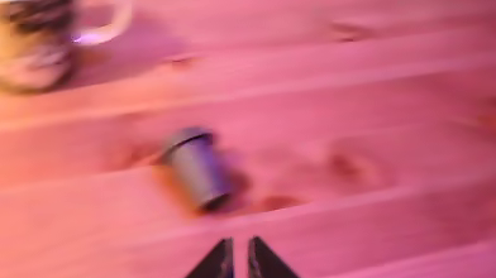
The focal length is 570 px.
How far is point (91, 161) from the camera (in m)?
0.336
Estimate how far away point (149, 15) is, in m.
0.436
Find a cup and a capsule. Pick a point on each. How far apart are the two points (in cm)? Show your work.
Cup: at (14, 1), depth ~ 30.5 cm
Capsule: at (196, 166), depth ~ 30.8 cm
Gap in the image plane ~ 13.0 cm
Depth gap = 30.8 - 30.5 = 0.3 cm
Total distance = sqrt(gap in the image plane**2 + depth gap**2) = sqrt(13.0**2 + 0.3**2) = 13.0 cm
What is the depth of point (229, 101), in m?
0.383
